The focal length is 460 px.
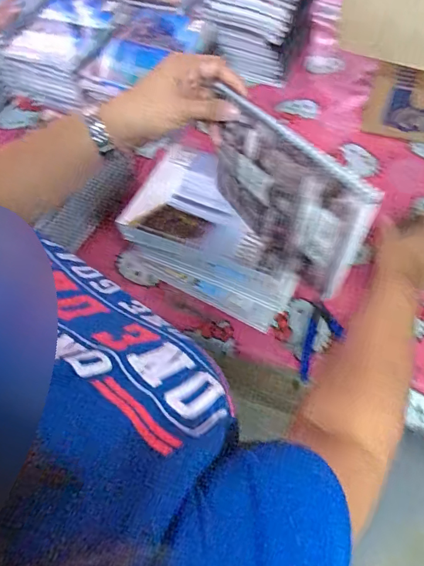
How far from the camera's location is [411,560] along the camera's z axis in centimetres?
107.5

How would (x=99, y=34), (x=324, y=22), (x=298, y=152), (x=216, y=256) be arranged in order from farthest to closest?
(x=324, y=22)
(x=99, y=34)
(x=216, y=256)
(x=298, y=152)

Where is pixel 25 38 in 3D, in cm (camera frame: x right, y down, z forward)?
(-33.1, -43.4, 80.7)

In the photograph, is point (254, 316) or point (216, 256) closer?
point (216, 256)

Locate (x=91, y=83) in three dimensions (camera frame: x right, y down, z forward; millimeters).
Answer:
(-200, -334, 757)

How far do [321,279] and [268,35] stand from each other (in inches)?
20.58

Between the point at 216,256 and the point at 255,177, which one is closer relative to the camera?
the point at 255,177

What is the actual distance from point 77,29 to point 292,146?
2.042 ft

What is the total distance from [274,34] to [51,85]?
1.325 feet

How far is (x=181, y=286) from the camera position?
624mm

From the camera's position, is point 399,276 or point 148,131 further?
point 399,276

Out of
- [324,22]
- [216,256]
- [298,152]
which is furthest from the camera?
[324,22]

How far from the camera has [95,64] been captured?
76.3 centimetres

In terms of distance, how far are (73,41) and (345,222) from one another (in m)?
0.661

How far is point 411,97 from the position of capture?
2.257 ft

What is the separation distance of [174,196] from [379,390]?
1.100 feet

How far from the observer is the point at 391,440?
339 mm

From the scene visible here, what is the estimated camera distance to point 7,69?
0.830 meters

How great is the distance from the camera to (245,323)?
0.616 m

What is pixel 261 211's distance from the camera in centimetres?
49.0

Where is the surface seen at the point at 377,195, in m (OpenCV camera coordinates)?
(0.134, -0.071, 0.362)

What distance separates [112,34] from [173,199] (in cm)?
42.7

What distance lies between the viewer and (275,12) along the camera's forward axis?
2.376 ft
